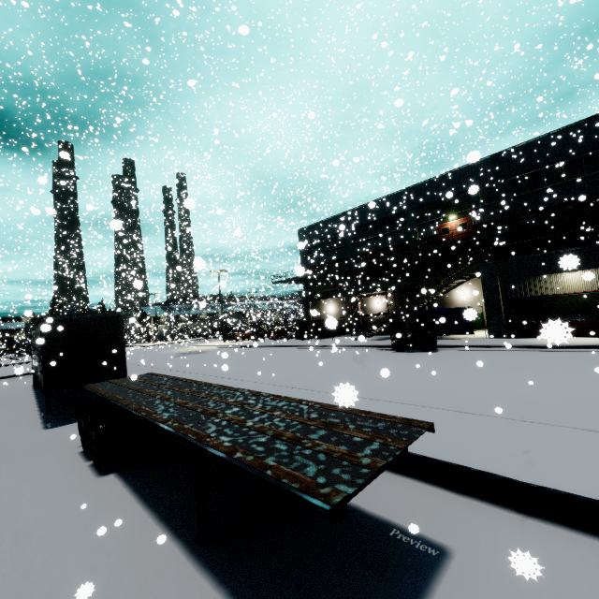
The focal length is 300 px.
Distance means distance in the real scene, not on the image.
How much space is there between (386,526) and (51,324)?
41.3 ft

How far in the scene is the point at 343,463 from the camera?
3039 mm

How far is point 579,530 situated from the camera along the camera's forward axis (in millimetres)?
3889

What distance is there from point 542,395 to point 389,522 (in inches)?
276

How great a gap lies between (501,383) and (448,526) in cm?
760

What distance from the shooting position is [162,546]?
14.3 ft

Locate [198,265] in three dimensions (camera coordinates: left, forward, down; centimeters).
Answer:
(105, 313, -36)

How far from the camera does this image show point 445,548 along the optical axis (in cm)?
380

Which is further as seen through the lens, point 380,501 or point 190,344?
point 190,344

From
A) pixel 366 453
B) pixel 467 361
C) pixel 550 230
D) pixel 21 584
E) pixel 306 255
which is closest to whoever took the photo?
pixel 366 453

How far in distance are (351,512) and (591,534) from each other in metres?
3.04

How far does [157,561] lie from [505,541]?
459cm

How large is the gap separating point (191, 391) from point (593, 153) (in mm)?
30946

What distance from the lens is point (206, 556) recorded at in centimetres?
408

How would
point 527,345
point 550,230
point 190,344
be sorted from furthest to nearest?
point 190,344
point 550,230
point 527,345

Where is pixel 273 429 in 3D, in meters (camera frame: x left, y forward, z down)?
(0.36, 4.14, 1.79)

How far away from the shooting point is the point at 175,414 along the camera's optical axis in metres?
5.36

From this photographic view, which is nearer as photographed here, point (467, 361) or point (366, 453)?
point (366, 453)

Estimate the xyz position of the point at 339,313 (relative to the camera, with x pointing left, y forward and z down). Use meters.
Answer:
(-5.10, 38.38, 1.74)

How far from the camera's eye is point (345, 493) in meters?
2.51

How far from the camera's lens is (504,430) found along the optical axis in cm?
592

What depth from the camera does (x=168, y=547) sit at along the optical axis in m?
4.31
